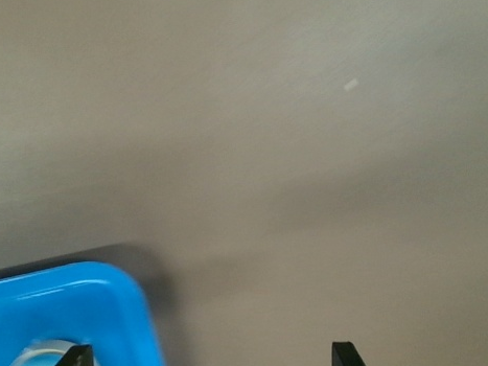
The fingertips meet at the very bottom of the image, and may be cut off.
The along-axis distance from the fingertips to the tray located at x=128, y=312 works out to 10.9 centimetres.
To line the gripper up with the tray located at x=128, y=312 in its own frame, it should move 6.4 centimetres left and 2.7 centimetres down.
